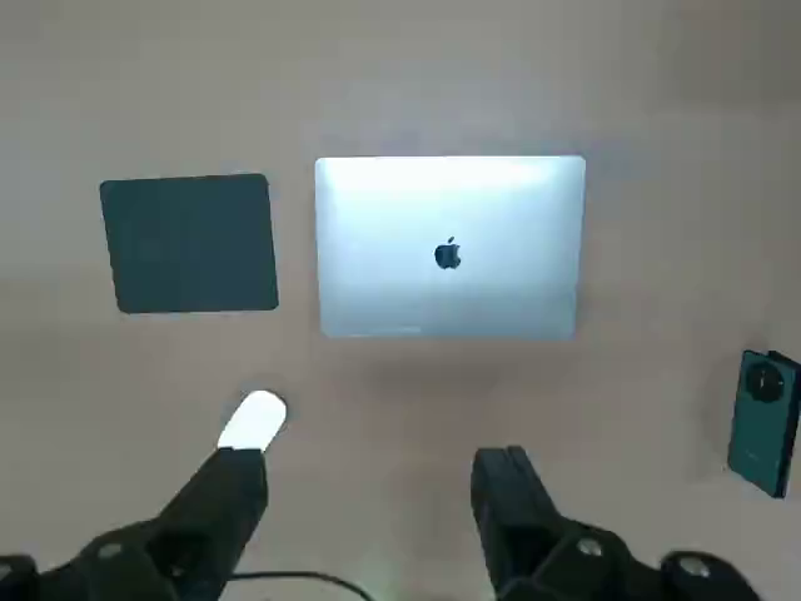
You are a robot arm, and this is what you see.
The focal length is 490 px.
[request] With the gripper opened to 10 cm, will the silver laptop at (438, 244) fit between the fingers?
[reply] No
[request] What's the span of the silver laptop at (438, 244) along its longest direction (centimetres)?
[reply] 30.5
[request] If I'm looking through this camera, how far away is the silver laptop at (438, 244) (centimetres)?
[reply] 56.7
